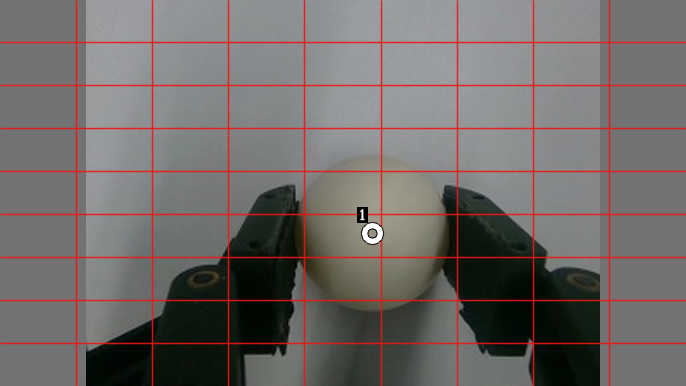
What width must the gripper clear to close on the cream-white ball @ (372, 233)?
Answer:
Looks like 3.5 cm.
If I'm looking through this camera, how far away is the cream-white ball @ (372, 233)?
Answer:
Looks like 7.3 cm.
